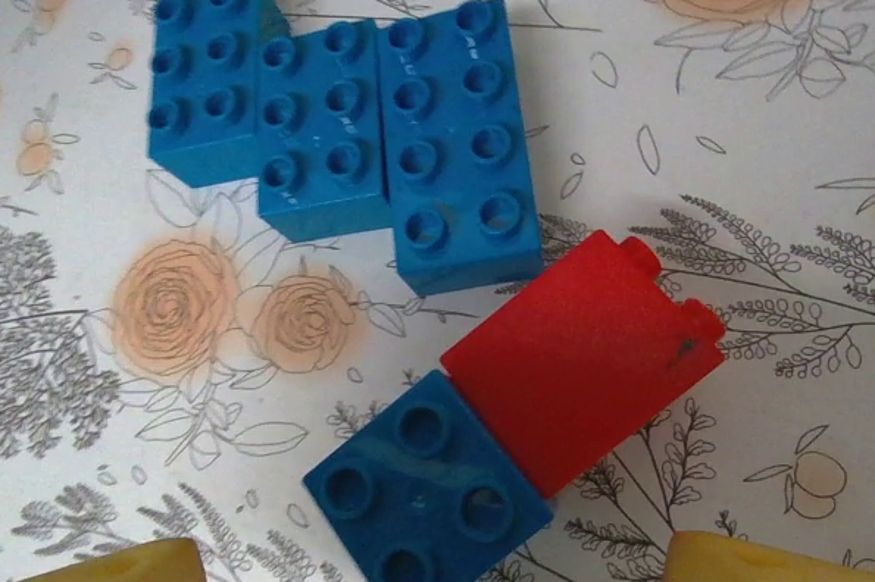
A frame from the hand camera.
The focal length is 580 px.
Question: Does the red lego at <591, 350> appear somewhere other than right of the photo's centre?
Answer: No

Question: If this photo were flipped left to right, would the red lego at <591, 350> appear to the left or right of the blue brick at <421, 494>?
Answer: Left

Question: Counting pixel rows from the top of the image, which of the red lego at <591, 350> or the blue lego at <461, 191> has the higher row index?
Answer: The red lego

